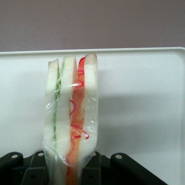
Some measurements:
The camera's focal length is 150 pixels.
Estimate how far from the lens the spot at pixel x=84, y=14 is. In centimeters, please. Depth: 22.9 cm.
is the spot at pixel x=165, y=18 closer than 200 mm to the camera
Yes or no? No.
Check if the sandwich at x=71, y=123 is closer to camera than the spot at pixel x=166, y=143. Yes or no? Yes.
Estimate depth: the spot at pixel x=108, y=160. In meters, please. Looks like 0.109 m.
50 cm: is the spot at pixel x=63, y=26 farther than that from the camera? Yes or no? No.
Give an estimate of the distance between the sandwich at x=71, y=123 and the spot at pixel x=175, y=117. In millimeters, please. Just about 221 mm.
